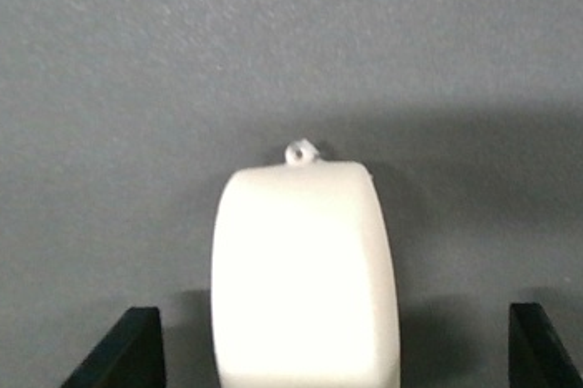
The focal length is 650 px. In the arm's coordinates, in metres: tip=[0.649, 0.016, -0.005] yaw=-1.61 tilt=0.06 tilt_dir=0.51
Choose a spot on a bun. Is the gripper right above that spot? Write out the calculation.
Bun: at (304, 299)
Where the gripper would land: (338, 351)
Gap right in the image: about -0.002 m
Gap up in the image: about 0.027 m
Image right, in the arm's axes = (cos(yaw), sin(yaw)) = (cos(-1.61), sin(-1.61)) = (-0.039, -0.999)
Image up, in the arm's axes = (-sin(yaw), cos(yaw)) = (0.999, -0.039)
Move = gap right * image right + gap up * image up = -0.002 * (-0.039, -0.999) + 0.027 * (0.999, -0.039) = (0.027, 0.001) m
Goal = tip + move = (0.649, 0.016) + (0.027, 0.001) = (0.676, 0.017) m
Length of the move = sqrt(0.027^2 + 0.001^2) = 0.027 m
Lined up (within 0.02 m)? 0.027 >= 0.02, so no
